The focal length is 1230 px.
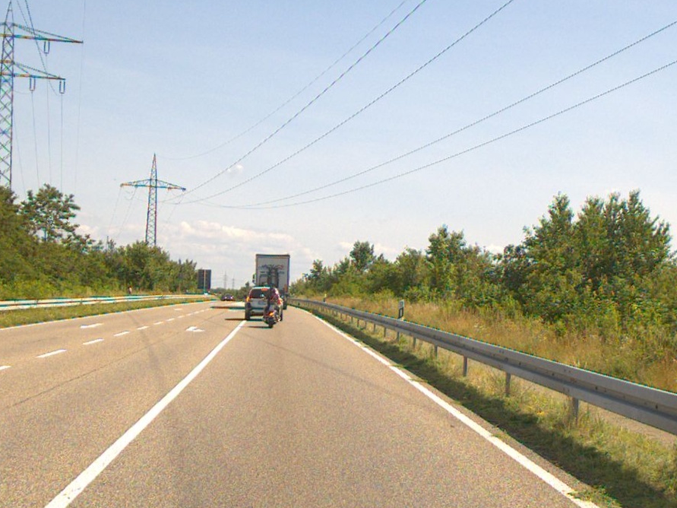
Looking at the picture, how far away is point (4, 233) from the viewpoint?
75.3 m

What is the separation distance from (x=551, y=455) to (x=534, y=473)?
1.28m

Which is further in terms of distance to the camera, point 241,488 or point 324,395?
point 324,395

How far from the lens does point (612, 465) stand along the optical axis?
10497 millimetres

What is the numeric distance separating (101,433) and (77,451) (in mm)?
1391

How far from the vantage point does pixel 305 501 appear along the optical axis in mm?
8791

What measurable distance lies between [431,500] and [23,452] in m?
4.13

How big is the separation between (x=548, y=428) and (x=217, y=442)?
3627 mm

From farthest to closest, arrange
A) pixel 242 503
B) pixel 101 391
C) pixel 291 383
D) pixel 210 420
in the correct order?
pixel 291 383 → pixel 101 391 → pixel 210 420 → pixel 242 503

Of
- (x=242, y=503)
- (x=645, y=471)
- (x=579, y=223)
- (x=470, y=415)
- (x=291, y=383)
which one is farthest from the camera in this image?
(x=579, y=223)

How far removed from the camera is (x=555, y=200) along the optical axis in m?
71.4

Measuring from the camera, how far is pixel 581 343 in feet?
90.2

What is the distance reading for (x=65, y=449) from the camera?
443 inches

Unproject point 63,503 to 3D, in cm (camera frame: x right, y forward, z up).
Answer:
(-198, 877, -171)

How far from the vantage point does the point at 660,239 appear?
228 ft

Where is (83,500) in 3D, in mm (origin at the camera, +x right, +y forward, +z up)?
(-1815, 8687, -1667)

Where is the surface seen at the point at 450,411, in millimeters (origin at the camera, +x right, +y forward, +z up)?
(1450, 15766, -1926)

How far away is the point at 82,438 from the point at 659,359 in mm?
12849

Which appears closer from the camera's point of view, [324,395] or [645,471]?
[645,471]

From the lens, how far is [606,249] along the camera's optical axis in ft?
228

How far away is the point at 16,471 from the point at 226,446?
2445 millimetres

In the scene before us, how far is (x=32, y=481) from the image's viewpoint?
9414mm

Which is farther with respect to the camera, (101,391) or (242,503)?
(101,391)
